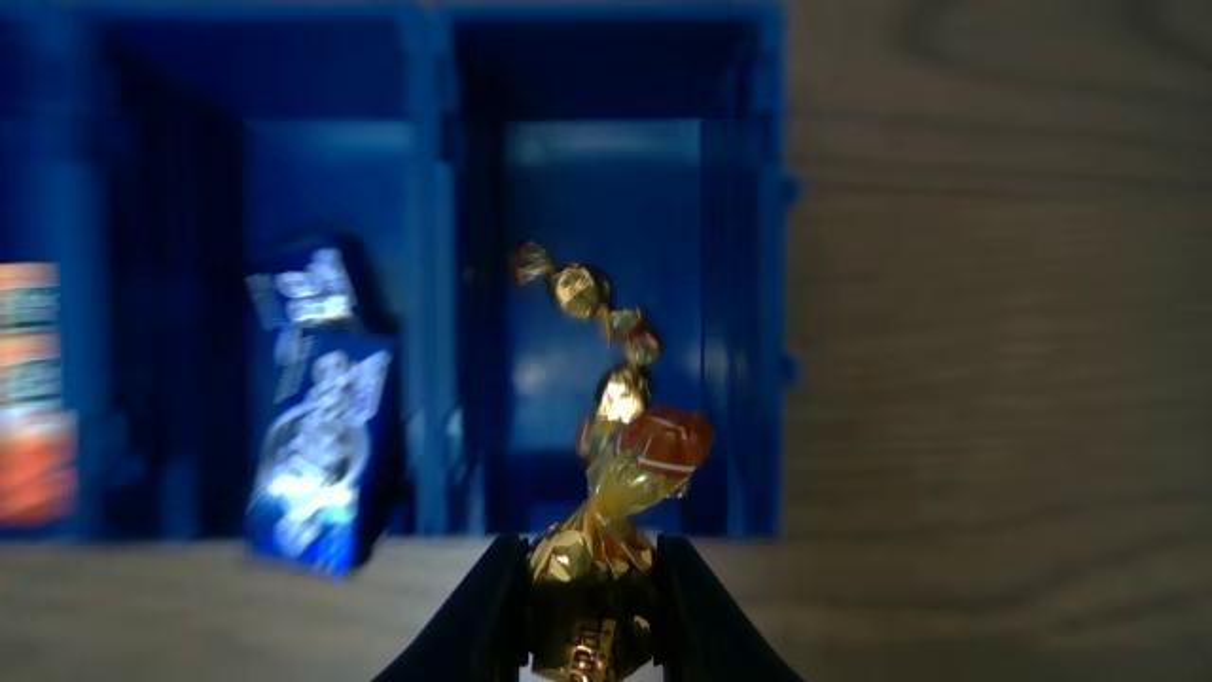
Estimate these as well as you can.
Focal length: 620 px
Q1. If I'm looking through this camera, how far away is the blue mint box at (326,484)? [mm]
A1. 199 mm

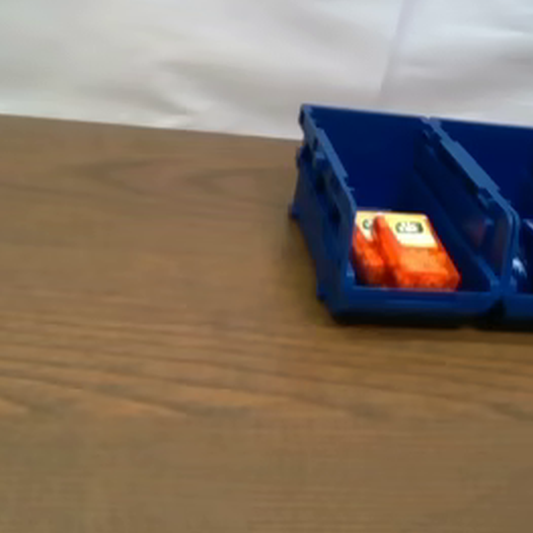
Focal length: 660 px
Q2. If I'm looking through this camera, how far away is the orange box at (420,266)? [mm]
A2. 385 mm

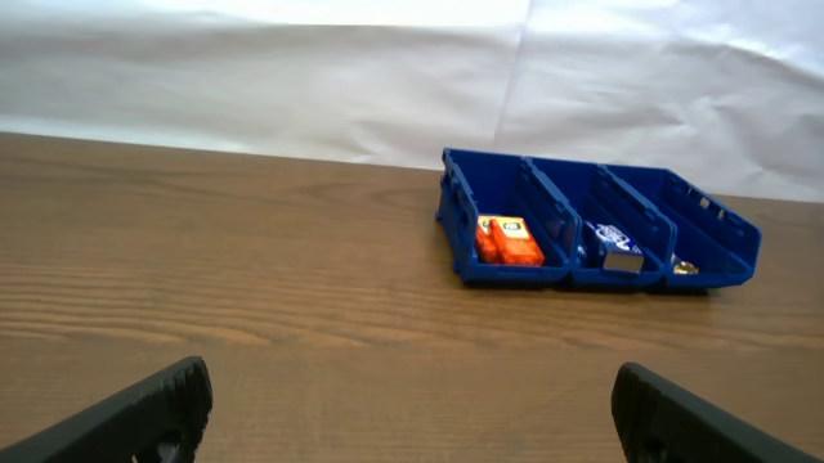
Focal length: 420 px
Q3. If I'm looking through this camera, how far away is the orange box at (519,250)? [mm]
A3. 385 mm

